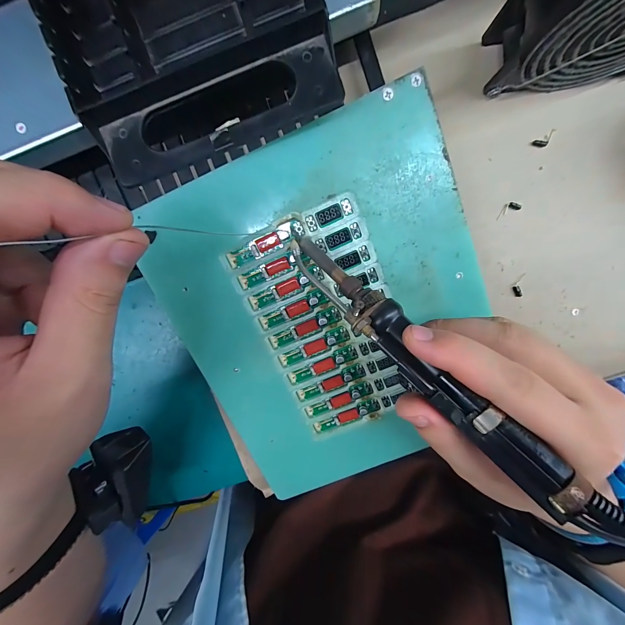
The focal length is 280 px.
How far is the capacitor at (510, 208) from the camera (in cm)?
22.8
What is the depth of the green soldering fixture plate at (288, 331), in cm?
21.2
